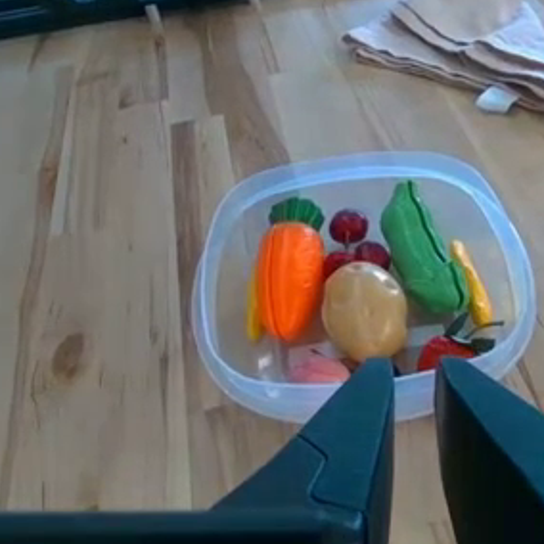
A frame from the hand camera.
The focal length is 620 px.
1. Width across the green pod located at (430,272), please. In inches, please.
1.3 in
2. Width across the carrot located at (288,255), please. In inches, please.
1.4 in
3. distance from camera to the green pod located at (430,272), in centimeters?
34.1 cm
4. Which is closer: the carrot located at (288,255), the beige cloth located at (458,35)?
the carrot
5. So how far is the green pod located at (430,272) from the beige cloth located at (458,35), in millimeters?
345 mm
